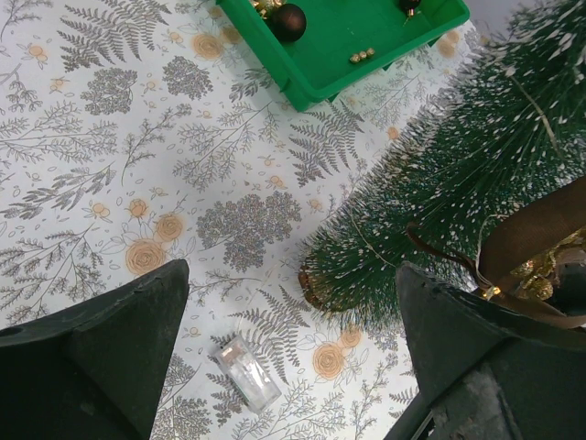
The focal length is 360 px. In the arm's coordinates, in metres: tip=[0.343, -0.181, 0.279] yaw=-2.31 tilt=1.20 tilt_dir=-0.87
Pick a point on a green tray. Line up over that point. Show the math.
Green tray: pixel (309, 68)
Where the gripper would land: (209, 311)
Error right in the picture: about 0.111 m
Error up in the picture: about 0.346 m
Picture right, in the arm's axes = (cos(yaw), sin(yaw)) = (cos(-2.31), sin(-2.31)) = (-0.674, -0.739)
Picture up, in the arm's axes = (-sin(yaw), cos(yaw)) = (0.739, -0.674)
Move = error right * picture right + error up * picture up = 0.111 * (-0.674, -0.739) + 0.346 * (0.739, -0.674) = (0.181, -0.315) m
Target = tip + move = (0.343, -0.181) + (0.181, -0.315) = (0.524, -0.496) m
Length of the move = sqrt(0.181^2 + (-0.315)^2) = 0.363 m
Lined up already (within 0.02 m)? 0.363 >= 0.02, so no
